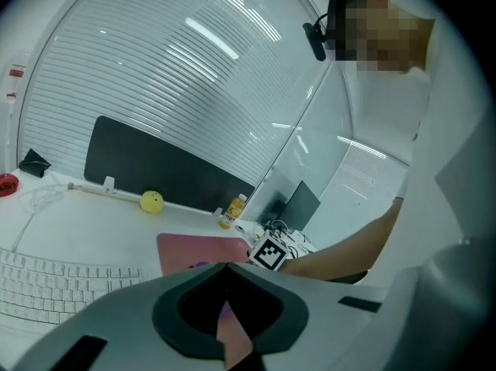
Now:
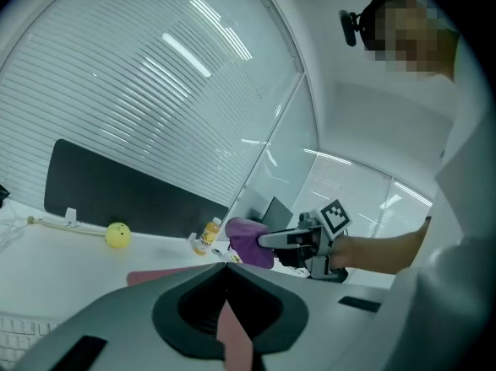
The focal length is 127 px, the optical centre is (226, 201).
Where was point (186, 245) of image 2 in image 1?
[211, 219]
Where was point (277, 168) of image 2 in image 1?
[308, 155]
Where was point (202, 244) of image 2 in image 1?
[227, 219]
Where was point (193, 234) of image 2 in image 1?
[219, 209]
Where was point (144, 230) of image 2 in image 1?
[176, 200]
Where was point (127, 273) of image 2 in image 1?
[157, 234]
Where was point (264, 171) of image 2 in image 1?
[293, 155]
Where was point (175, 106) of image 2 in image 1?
[206, 87]
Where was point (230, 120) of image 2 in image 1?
[259, 100]
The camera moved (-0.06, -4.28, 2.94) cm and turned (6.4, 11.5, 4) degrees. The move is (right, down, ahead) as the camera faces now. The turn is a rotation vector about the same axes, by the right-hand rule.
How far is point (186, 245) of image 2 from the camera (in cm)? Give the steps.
Match in image 1: (211, 219)
Lens distortion: small
Corrected for the turn = (211, 219) rotated by (-6.4, -11.5, -4) degrees = (185, 237)
Shift in y = 237 - 245 = -8 px, too small to triangulate
Depth by eye ≈ 60.1 cm
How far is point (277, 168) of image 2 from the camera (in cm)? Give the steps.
Match in image 1: (308, 155)
Lens distortion: too large to triangulate
Depth by eye ≈ 102.6 cm
